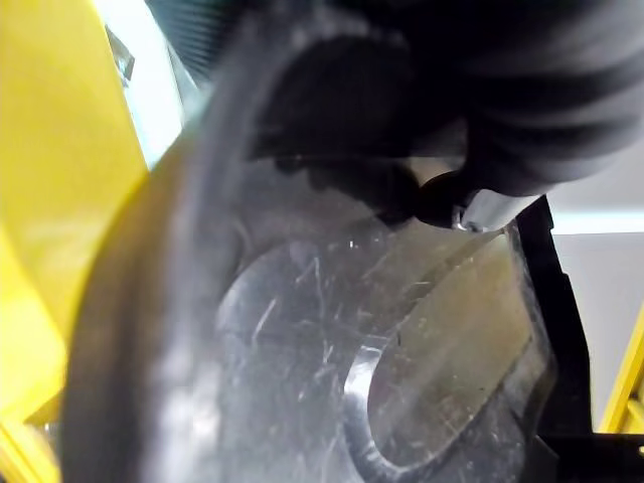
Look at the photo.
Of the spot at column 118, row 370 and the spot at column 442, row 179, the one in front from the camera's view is the spot at column 118, row 370.
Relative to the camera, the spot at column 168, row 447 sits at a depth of 6 cm.
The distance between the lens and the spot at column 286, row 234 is 8 cm.
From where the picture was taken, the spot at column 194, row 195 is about 7 cm away.
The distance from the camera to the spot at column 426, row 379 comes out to 11 cm.
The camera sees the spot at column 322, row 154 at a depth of 8 cm.
